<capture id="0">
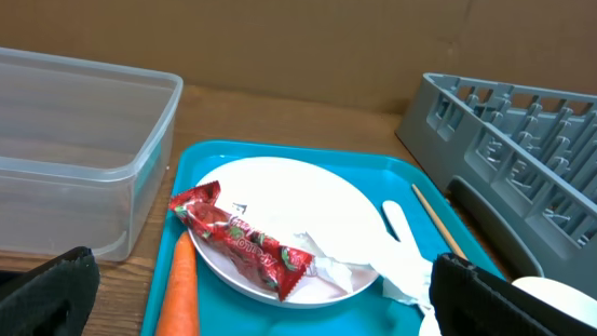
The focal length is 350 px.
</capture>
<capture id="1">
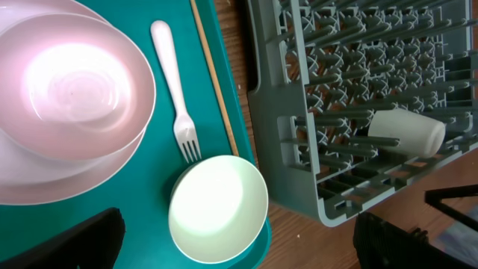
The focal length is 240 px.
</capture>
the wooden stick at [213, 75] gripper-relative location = 3 centimetres to the left, 1 centimetre up and 23 centimetres forward
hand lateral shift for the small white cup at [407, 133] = 25 centimetres to the right
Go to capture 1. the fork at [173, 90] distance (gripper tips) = 21 centimetres
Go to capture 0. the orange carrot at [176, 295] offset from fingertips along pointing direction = 10 centimetres
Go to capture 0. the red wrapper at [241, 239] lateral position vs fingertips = 2 centimetres to the left
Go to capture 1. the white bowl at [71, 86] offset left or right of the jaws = 16 centimetres to the left
